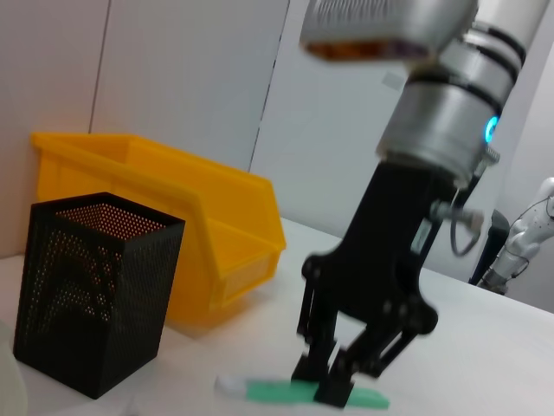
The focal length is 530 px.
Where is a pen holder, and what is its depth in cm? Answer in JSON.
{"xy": [96, 295], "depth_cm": 32.7}
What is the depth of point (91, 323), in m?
0.331
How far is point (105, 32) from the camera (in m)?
0.528
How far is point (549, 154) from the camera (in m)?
2.289
